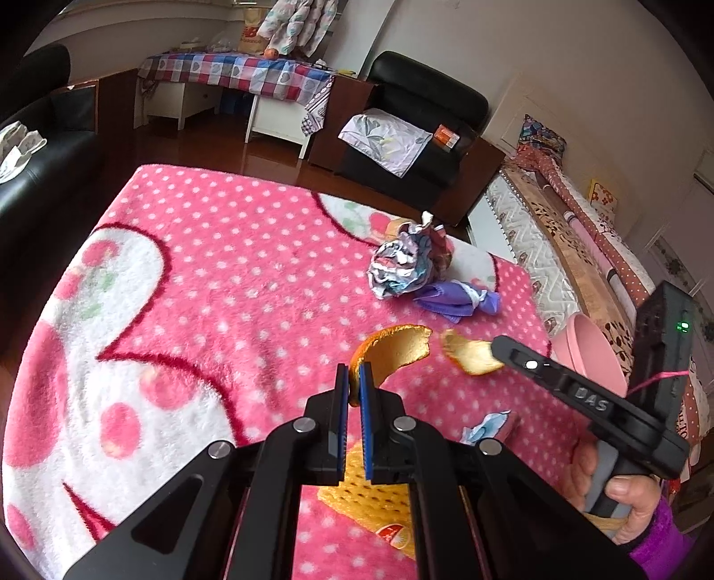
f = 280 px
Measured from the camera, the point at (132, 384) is 4.5 inches away.
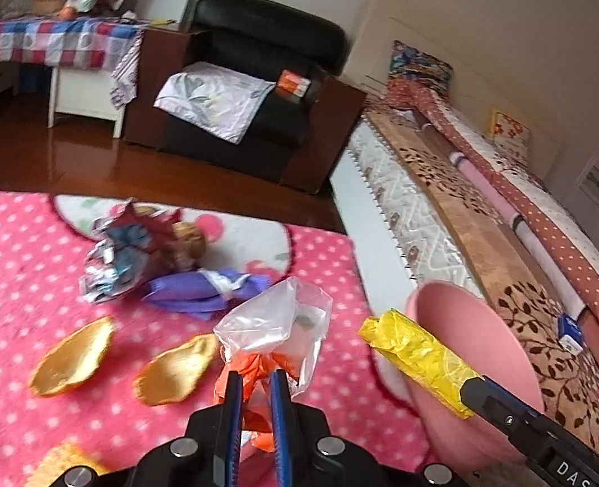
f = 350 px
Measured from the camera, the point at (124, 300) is 9.0 inches away.
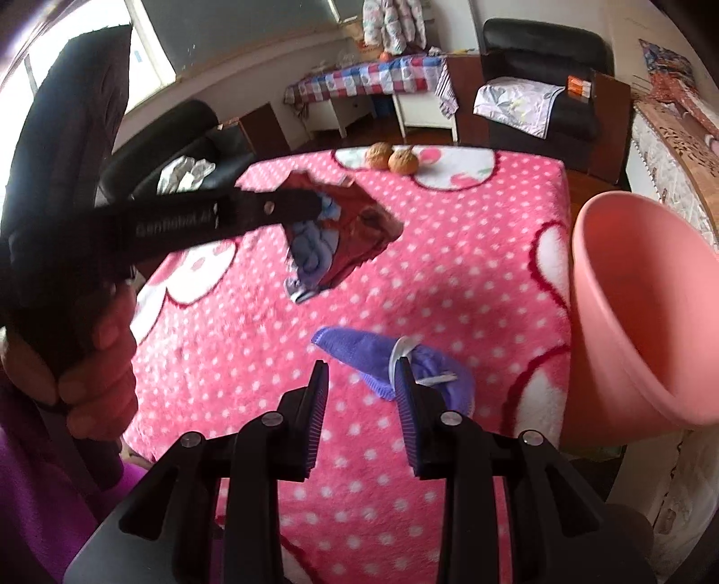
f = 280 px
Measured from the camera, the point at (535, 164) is 9.8 inches away.
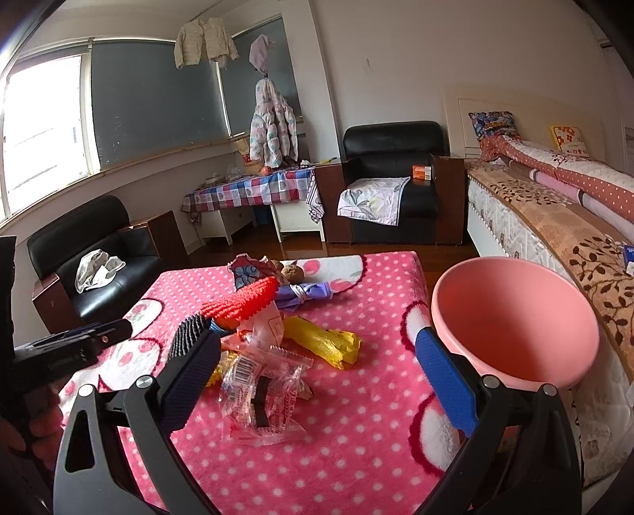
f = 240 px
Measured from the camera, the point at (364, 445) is 5.8 inches away.
